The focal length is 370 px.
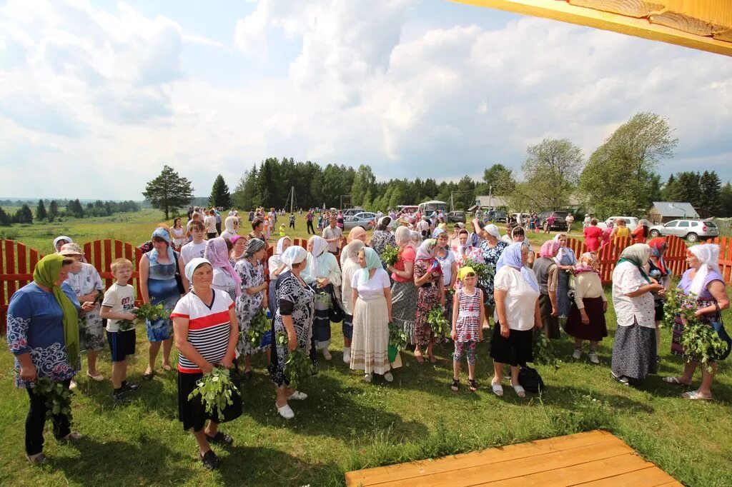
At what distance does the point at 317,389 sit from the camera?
5160 millimetres

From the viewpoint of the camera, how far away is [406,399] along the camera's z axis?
5023 millimetres

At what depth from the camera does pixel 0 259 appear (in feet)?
22.7

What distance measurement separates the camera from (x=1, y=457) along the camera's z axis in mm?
3697

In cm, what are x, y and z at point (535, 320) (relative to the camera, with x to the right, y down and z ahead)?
(226, 103, 498)

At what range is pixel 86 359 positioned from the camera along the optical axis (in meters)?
6.04

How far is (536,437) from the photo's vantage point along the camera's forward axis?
13.3 ft

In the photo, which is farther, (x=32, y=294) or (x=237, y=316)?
(x=237, y=316)

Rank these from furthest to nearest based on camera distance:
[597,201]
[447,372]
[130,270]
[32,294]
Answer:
[597,201] > [447,372] > [130,270] > [32,294]

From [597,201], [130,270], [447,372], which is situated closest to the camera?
[130,270]

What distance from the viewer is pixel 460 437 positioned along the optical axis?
13.2 feet

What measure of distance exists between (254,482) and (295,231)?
96.8ft

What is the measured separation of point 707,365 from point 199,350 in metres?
6.25

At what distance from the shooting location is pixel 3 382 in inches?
200

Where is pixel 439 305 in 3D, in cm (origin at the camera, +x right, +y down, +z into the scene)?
(118, 99, 595)

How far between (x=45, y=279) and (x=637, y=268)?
6.99 m

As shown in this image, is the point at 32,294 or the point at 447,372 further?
the point at 447,372

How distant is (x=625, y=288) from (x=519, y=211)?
159 feet

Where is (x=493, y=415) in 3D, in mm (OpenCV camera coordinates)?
(1583, 2141, 4613)

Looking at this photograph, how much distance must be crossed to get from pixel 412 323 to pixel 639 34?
5298mm

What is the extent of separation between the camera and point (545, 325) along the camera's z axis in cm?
659

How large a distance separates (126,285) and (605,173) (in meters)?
45.6
